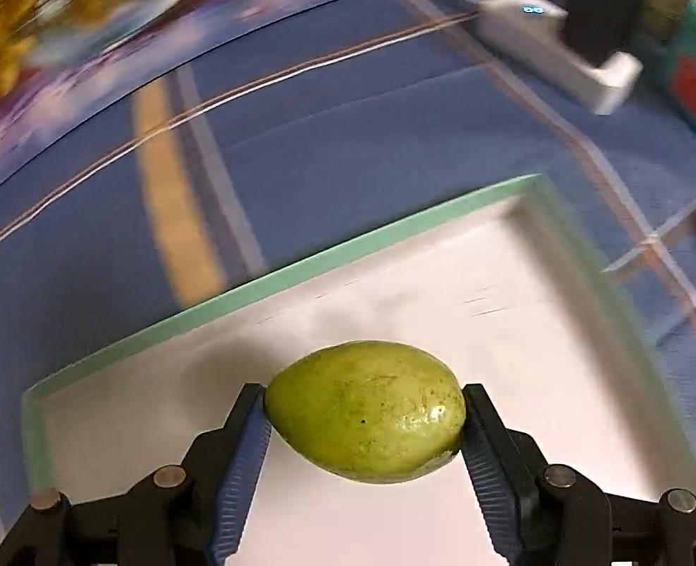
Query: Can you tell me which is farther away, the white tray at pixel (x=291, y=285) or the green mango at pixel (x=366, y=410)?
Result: white tray
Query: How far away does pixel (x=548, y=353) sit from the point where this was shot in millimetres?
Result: 179
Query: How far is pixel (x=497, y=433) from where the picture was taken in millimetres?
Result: 89
